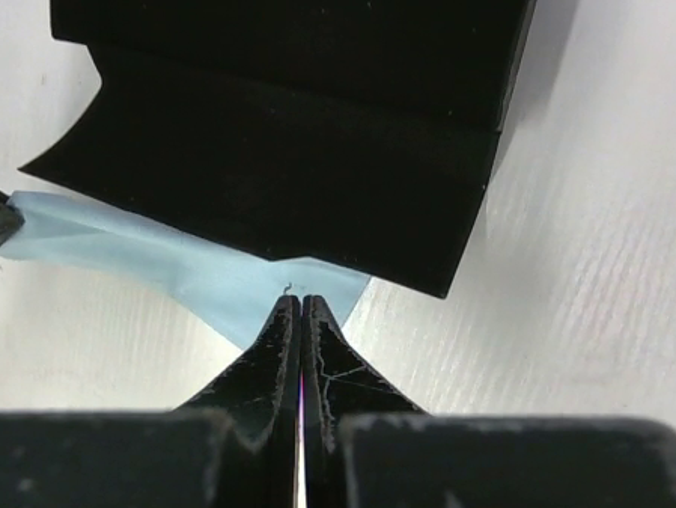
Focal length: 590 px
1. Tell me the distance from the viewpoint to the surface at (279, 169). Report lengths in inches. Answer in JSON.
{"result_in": 8.1}
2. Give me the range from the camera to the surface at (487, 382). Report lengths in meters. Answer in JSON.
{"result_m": 0.205}
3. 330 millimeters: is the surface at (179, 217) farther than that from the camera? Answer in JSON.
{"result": false}
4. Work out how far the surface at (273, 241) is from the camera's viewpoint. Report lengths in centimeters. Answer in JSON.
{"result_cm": 18.9}
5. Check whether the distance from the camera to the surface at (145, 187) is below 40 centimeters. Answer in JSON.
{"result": true}
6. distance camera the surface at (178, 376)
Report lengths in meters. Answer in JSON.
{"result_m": 0.245}
